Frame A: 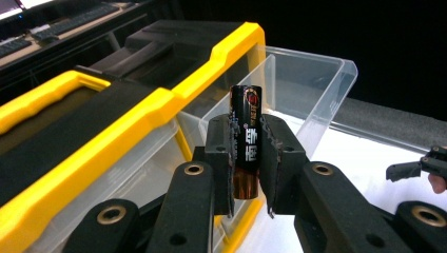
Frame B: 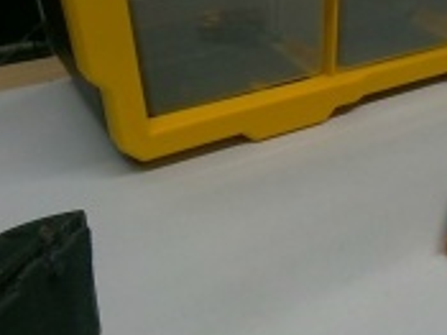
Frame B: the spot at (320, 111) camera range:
342 mm
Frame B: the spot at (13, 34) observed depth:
1728 mm
